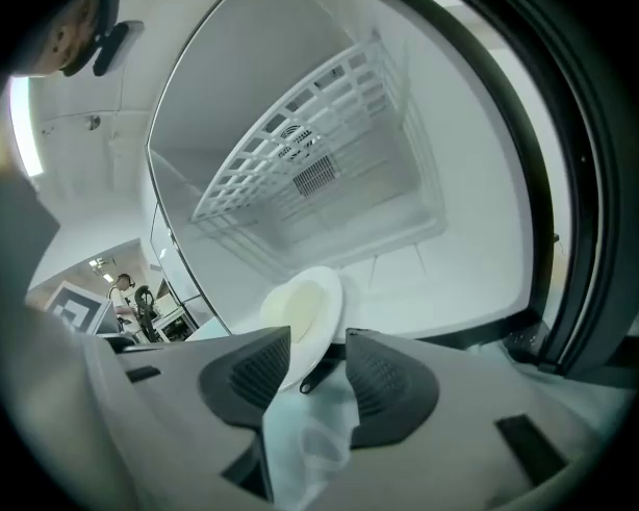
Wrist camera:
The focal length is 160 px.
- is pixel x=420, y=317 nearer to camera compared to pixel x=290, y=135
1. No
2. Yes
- 2.
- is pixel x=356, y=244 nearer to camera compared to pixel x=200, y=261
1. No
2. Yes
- 1.
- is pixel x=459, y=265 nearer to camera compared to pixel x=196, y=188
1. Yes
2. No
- 1.
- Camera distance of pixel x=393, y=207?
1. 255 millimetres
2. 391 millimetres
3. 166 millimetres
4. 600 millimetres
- 1.
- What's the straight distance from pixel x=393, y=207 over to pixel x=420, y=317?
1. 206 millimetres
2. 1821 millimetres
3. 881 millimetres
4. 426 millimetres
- 1.
